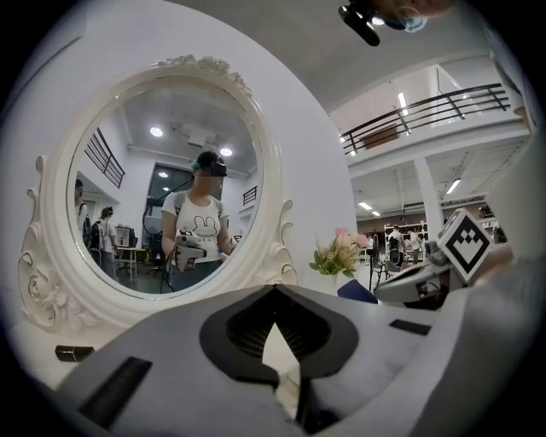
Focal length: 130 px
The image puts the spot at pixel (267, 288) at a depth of 9.8 centimetres.
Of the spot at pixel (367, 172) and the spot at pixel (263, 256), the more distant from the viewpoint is the spot at pixel (367, 172).
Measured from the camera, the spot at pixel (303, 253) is 37.5 centimetres away.
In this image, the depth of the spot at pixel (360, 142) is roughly 250.2 centimetres.
